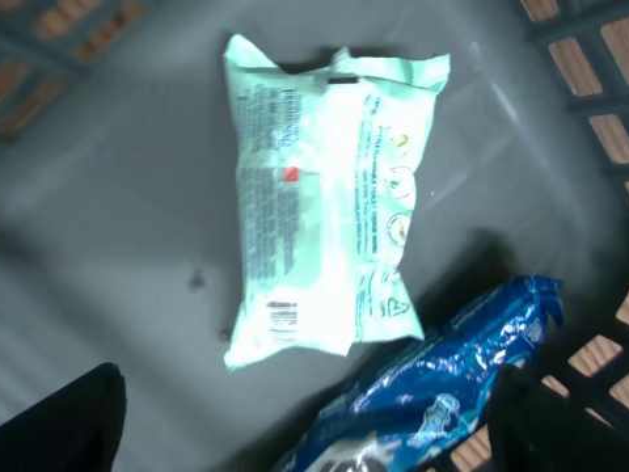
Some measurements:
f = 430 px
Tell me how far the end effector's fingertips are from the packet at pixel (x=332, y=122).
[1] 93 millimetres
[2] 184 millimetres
[1] 93 millimetres
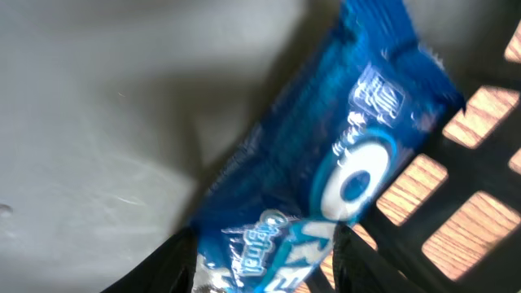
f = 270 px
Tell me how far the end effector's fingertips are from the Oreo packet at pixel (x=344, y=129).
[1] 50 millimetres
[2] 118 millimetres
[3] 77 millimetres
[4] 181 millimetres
[1] 50 millimetres
